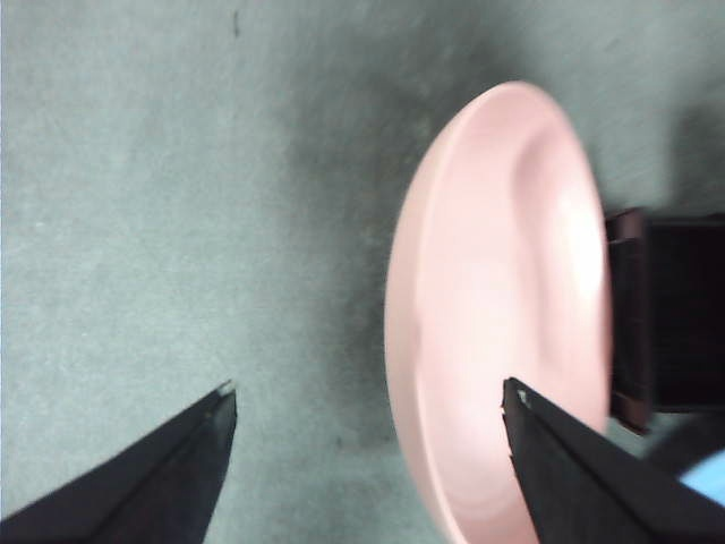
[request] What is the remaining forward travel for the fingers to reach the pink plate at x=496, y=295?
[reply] That'd be 5.5 in.
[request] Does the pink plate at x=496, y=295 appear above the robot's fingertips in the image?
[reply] Yes.
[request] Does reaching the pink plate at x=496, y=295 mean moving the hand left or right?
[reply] Right, no doubt.
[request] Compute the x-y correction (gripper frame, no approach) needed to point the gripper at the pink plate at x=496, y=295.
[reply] Go 2.5 in to the right and 1.3 in down.
